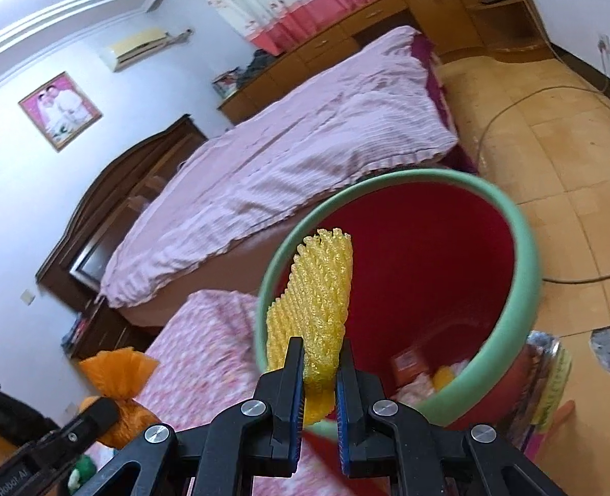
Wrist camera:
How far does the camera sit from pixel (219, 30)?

2.86 m

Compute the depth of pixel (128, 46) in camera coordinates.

2.26 m

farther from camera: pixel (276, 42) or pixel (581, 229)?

pixel (276, 42)

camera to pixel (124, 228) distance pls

2.07 m

